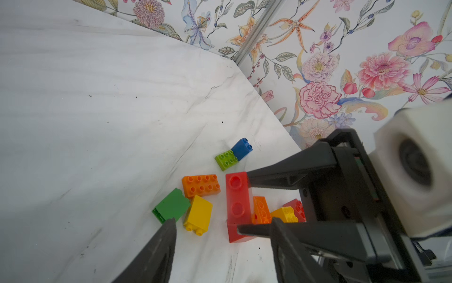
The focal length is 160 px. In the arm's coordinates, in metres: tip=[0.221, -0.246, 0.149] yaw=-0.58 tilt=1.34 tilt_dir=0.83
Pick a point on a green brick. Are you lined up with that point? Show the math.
Green brick: at (173, 206)
Where the gripper would land if it went straight down: (153, 268)
Error right in the image ≈ 0.002 m
Error up in the image ≈ 0.059 m
Image right, in the arm's axes = (cos(yaw), sin(yaw)) = (cos(-0.58), sin(-0.58)) = (0.836, -0.548)
Image up, in the arm's axes = (-sin(yaw), cos(yaw)) = (0.548, 0.836)
Move = error right · image right + error up · image up = 0.002 · (0.836, -0.548) + 0.059 · (0.548, 0.836) = (0.034, 0.048) m
Goal = tip + move = (0.221, -0.246) + (0.034, 0.048) = (0.255, -0.198) m
Distance to move = √(0.034² + 0.048²) = 0.059 m
Lined up (within 0.02 m)? 0.059 ≥ 0.02, so no
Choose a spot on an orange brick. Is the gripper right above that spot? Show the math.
Orange brick: at (201, 185)
Where the gripper would land if it went straight down: (153, 268)
Error right in the image ≈ 0.041 m
Error up in the image ≈ 0.105 m
Image right, in the arm's axes = (cos(yaw), sin(yaw)) = (cos(-0.58), sin(-0.58)) = (0.836, -0.548)
Image up, in the arm's axes = (-sin(yaw), cos(yaw)) = (0.548, 0.836)
Move = error right · image right + error up · image up = 0.041 · (0.836, -0.548) + 0.105 · (0.548, 0.836) = (0.092, 0.065) m
Goal = tip + move = (0.221, -0.246) + (0.092, 0.065) = (0.313, -0.181) m
Distance to move = √(0.092² + 0.065²) = 0.113 m
Lined up (within 0.02 m)? 0.113 ≥ 0.02, so no
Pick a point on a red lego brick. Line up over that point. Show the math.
Red lego brick: at (297, 209)
Where the gripper would land if it went straight down: (153, 268)
Error right in the image ≈ 0.246 m
Error up in the image ≈ 0.106 m
Image right, in the arm's axes = (cos(yaw), sin(yaw)) = (cos(-0.58), sin(-0.58)) = (0.836, -0.548)
Image up, in the arm's axes = (-sin(yaw), cos(yaw)) = (0.548, 0.836)
Move = error right · image right + error up · image up = 0.246 · (0.836, -0.548) + 0.106 · (0.548, 0.836) = (0.264, -0.046) m
Goal = tip + move = (0.221, -0.246) + (0.264, -0.046) = (0.485, -0.292) m
Distance to move = √(0.264² + (-0.046)²) = 0.268 m
Lined up already (within 0.02 m)? 0.268 ≥ 0.02, so no
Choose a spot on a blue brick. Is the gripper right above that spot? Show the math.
Blue brick: at (242, 148)
Where the gripper would land if it went straight down: (153, 268)
Error right in the image ≈ 0.114 m
Error up in the image ≈ 0.195 m
Image right, in the arm's axes = (cos(yaw), sin(yaw)) = (cos(-0.58), sin(-0.58)) = (0.836, -0.548)
Image up, in the arm's axes = (-sin(yaw), cos(yaw)) = (0.548, 0.836)
Move = error right · image right + error up · image up = 0.114 · (0.836, -0.548) + 0.195 · (0.548, 0.836) = (0.202, 0.101) m
Goal = tip + move = (0.221, -0.246) + (0.202, 0.101) = (0.423, -0.145) m
Distance to move = √(0.202² + 0.101²) = 0.226 m
Lined up (within 0.02 m)? 0.226 ≥ 0.02, so no
